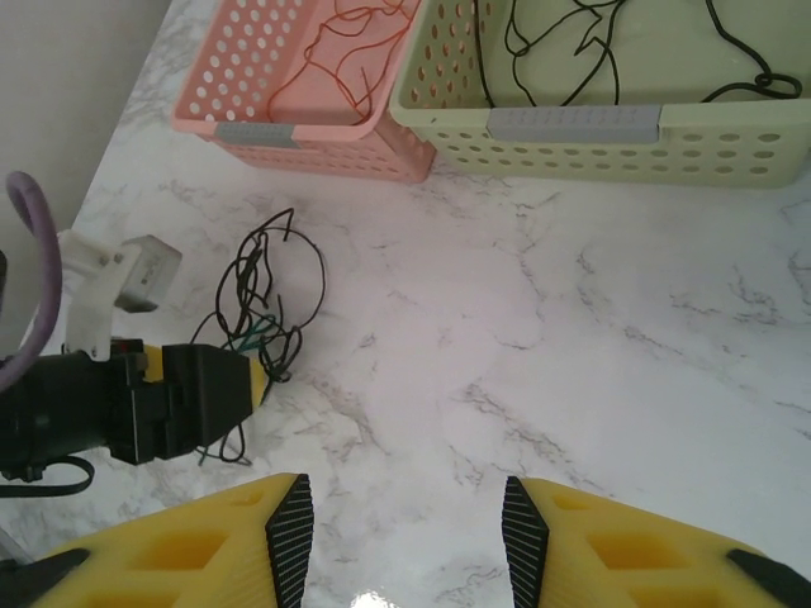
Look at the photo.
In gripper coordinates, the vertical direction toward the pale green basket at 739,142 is up.
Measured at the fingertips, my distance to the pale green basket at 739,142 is 22.6 cm.
